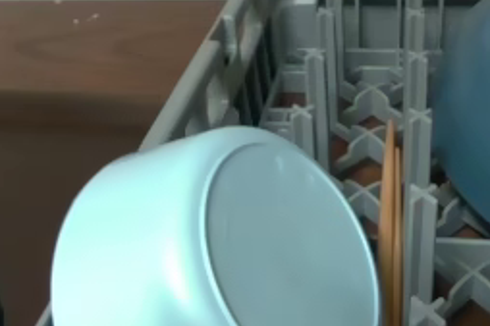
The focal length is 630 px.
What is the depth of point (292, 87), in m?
0.460
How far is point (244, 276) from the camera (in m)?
0.179
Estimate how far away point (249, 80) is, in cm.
38.2
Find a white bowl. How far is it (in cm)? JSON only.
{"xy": [215, 286], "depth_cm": 17.1}
